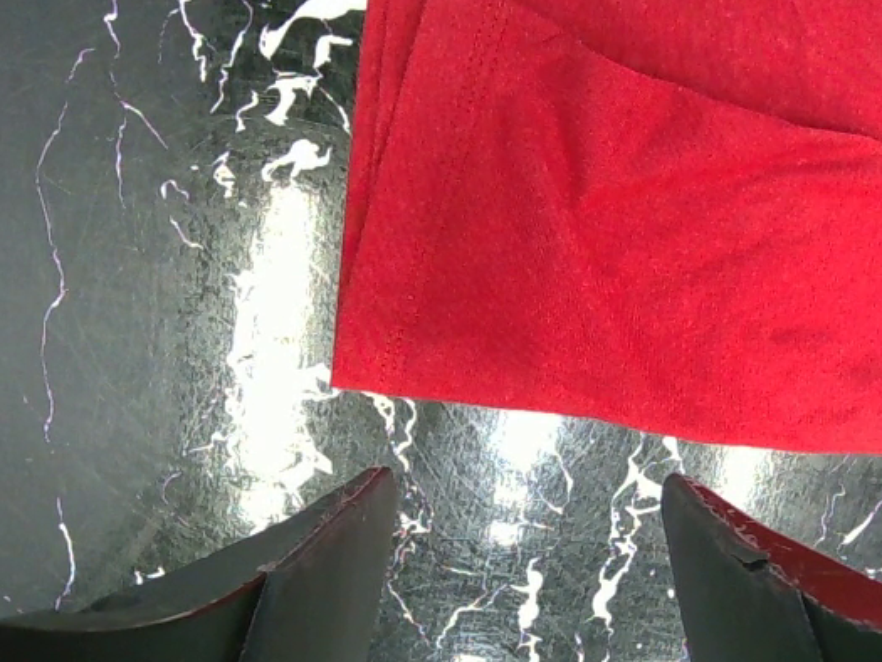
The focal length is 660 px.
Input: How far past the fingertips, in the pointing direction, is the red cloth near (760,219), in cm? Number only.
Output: 12.5
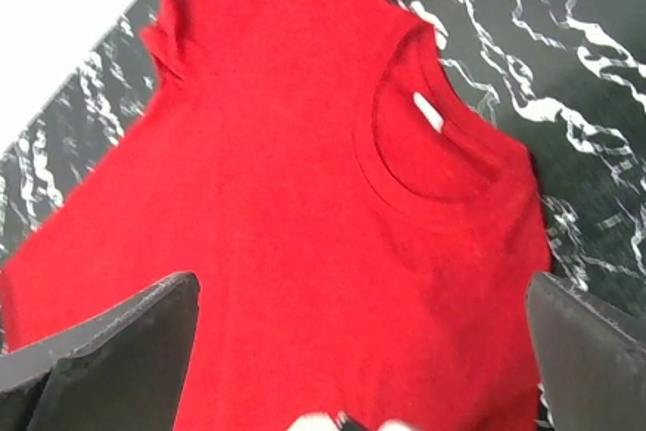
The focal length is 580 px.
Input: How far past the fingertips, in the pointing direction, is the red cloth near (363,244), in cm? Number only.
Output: 20.2
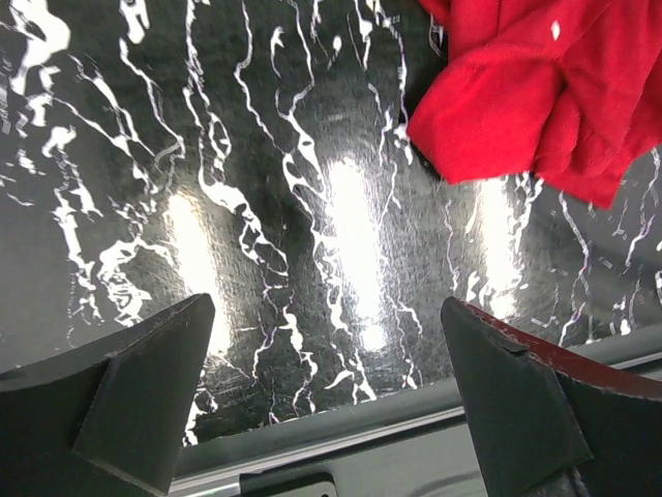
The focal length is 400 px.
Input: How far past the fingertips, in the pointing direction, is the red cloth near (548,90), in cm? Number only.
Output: 16.8
